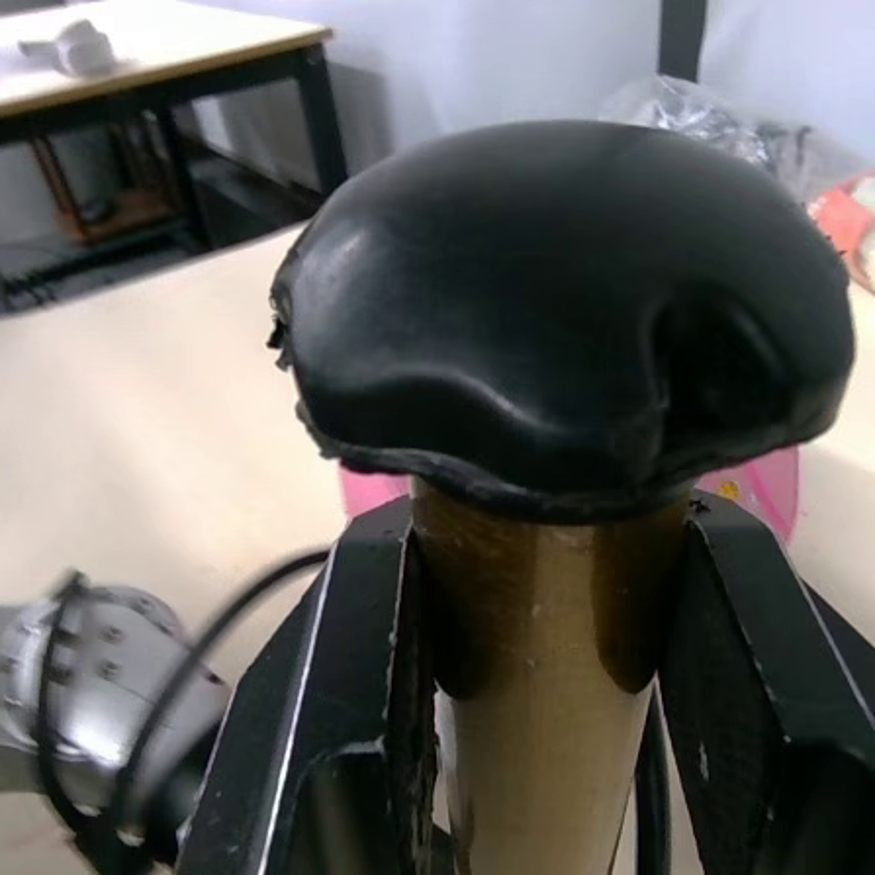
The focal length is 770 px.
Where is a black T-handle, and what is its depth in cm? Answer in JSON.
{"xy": [556, 322], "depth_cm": 5.7}
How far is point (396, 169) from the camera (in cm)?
6.6
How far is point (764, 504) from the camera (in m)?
0.26
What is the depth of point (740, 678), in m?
0.06
